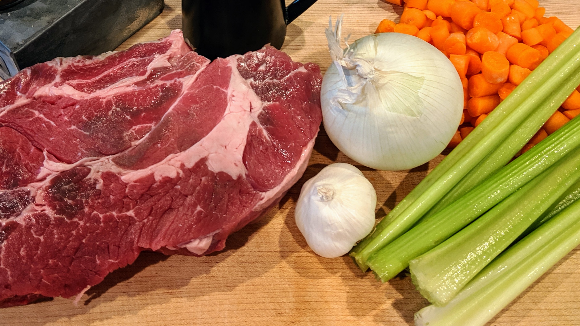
Q1. What would you say the width of the white onion is, in cm?
A1. 8.1

Q2. How far does the white onion at (390, 100) sit from the celery stalk at (481, 142), in cm?
A2. 6.6

Q3. So how far away from us is the celery stalk at (481, 142) in this picture, in cm?
A3. 52.2

